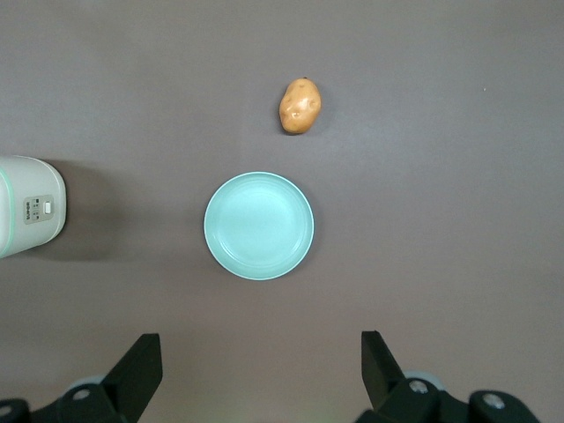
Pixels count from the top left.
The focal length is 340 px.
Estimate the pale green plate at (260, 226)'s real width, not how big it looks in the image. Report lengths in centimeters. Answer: around 19.8 cm
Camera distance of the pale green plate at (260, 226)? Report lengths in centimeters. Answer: around 62.6 cm
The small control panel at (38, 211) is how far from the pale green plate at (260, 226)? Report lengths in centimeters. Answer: around 36.2 cm
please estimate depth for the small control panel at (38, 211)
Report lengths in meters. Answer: around 0.539 m
